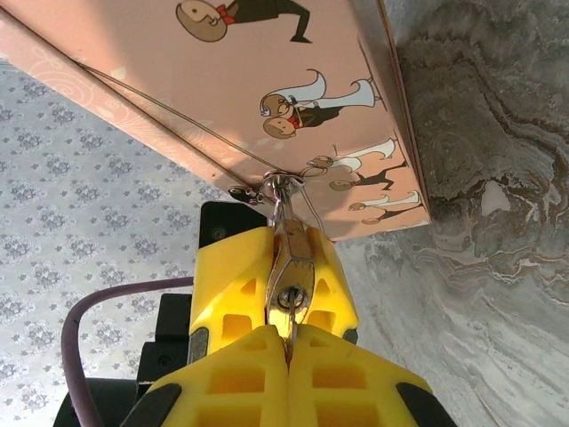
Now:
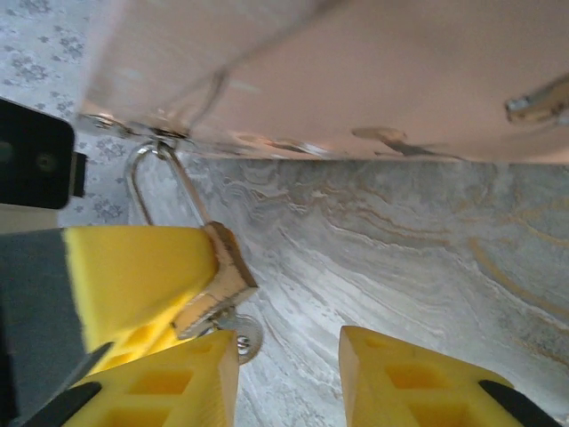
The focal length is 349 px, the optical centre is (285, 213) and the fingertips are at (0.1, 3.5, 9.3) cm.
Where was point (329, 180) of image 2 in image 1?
[538, 247]
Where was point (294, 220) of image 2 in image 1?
[501, 290]
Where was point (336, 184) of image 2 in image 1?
[549, 252]
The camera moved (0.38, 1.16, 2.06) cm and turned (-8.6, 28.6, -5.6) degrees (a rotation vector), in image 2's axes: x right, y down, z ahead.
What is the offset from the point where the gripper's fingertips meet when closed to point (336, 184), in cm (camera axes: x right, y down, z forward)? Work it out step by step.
Match in image 1: (549, 252)
Lens distortion: small
Corrected for the turn = (549, 252) rotated by (8.6, -28.6, 5.6) degrees = (335, 209)
Shift in y = 209 - 184 = 25 px
Pixels from centre = 209 - 213 = -4 px
Depth = (focal length * move down - pixels from centre * move ahead) / shift = (349 * 1.16 - (-4) * 2.06) / 25 = (404.84 - (-8.24)) / 25 = 413.08 / 25 = 16.5 cm
Right of the camera = (x - centre x) * depth / focal length = (336 - 285) * 16.5 / 349 = 2.4 cm
Down from the camera = (y - centre y) * depth / focal length = (184 - 213) * 16.5 / 349 = -1.4 cm
Offset = (right, down, depth) - fingertips = (2.4, -1.4, 16.5) - (0.1, 3.5, 9.3) = (2.3, -4.9, 7.2) cm
Is that point where the fingertips would close? no
